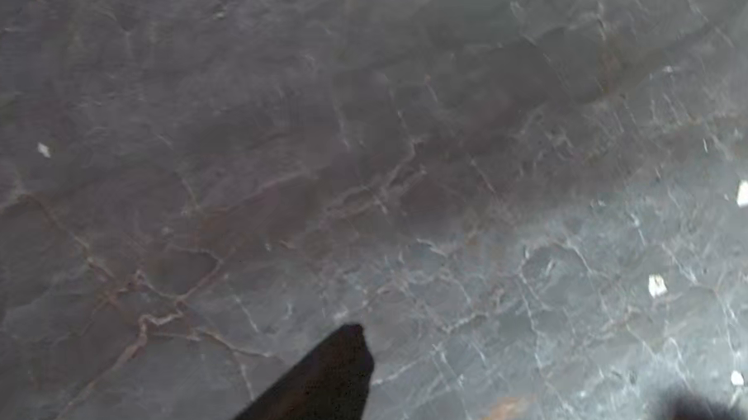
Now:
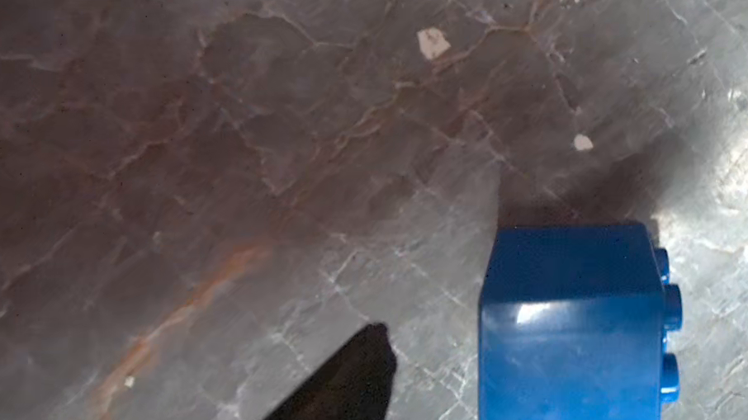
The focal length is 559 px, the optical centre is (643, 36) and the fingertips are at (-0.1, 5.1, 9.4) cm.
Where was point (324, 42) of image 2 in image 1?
[595, 271]
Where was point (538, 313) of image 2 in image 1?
out of view
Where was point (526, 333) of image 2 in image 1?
out of view
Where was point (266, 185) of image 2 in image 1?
[535, 359]
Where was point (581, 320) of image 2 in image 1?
out of view
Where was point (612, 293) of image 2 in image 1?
out of view
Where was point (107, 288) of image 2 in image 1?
[419, 409]
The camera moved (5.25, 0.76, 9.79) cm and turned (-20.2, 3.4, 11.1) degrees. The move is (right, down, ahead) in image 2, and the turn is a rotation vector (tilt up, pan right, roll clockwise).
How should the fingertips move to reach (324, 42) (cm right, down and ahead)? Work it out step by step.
In image 1: (595, 271)
Lens distortion: small
With the camera's turn undone = (595, 271) rotated by (20.2, -3.4, -11.1) degrees = (591, 70)
Disparity in x = 591 - 324 = 267 px
Pixels from centre = 591 - 643 = -52 px
Depth = (focal length * move right - pixels from centre * move ahead) / disparity = (559 * 5.25 - (-52) * 9.79) / 267 = (2934.75 - (-509.08)) / 267 = 3443.83 / 267 = 12.9 cm
Right of the camera = (x - centre x) * depth / focal length = (324 - 643) * 12.9 / 559 = -7.4 cm
Down from the camera = (y - centre y) * depth / focal length = (42 - 36) * 12.9 / 559 = 0.1 cm
From the fingertips = (right, down, depth) - fingertips = (-7.4, 0.1, 12.9) - (-0.1, 5.1, 9.4) = (-7.3, -5.0, 3.5) cm
Between the fingers? no
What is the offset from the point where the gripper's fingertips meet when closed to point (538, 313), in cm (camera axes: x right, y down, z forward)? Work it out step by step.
In image 1: out of view, so can't triangulate
Estimated depth ~ 11.4 cm
Right of the camera ~ -2.1 cm
Down from the camera ~ 5.3 cm
From the fingertips = (right, down, depth) - fingertips = (-2.1, 5.3, 11.4) - (-0.1, 5.1, 9.4) = (-2.0, 0.2, 2.0) cm
Between the fingers? no
